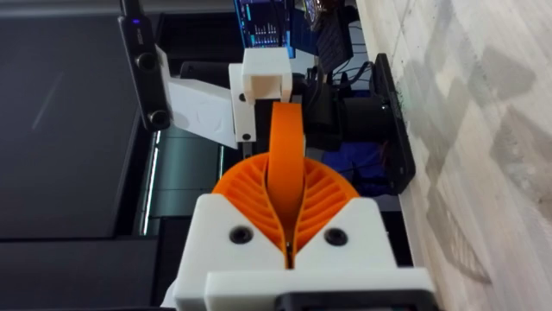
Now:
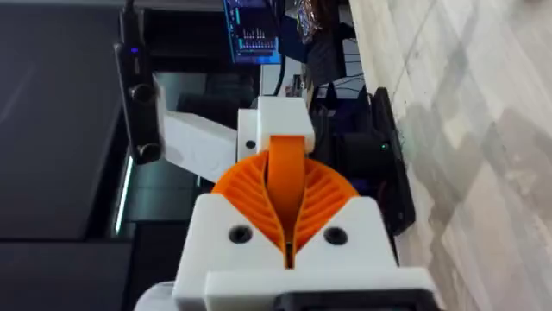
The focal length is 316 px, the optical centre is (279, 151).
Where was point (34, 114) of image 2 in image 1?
[61, 116]
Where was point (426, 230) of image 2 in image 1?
[424, 180]
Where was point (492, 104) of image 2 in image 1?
[475, 42]
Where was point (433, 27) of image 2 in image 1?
out of view
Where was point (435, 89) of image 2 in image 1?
[427, 41]
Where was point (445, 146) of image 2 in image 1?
[437, 95]
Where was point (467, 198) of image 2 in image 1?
[457, 140]
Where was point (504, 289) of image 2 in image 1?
[491, 219]
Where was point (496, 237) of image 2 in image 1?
[483, 170]
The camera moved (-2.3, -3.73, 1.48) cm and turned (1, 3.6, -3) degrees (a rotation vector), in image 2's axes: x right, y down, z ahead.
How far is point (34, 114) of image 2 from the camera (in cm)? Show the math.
Same point in image 1: (61, 116)
Lens distortion: small
Without the rotation = (61, 116) rotated by (-1, -3.6, 3) degrees = (33, 108)
Disparity in y = 108 - 114 = -6 px, too small to triangulate
Estimated depth: about 172.6 cm
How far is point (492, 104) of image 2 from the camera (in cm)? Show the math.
Same point in image 1: (475, 42)
Lens distortion: small
Without the rotation = (475, 42) rotated by (-1, -3.6, 3) degrees = (453, 61)
Disparity in y = 61 - 104 = -43 px
Pixels from centre = 61 - 151 = -90 px
Depth = (focal length * move down - pixels from centre * move ahead) / disparity = (316 * (-3.73) - (-90) * 1.48) / (-43) = (-1178.68 - (-133.2)) / (-43) = -1045.48 / (-43) = 24.3 cm
